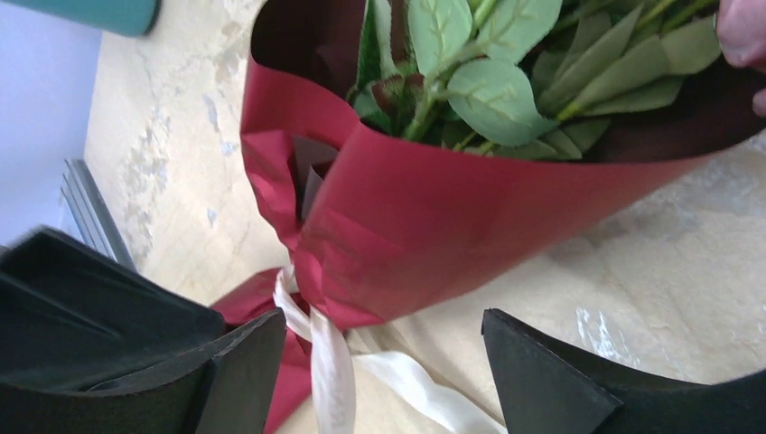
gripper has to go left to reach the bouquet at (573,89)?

no

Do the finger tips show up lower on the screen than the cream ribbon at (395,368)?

no

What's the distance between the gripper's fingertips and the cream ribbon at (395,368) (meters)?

approximately 0.111 meters

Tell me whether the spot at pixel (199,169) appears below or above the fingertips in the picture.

above

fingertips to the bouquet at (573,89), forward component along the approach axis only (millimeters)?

approximately 53 millimeters

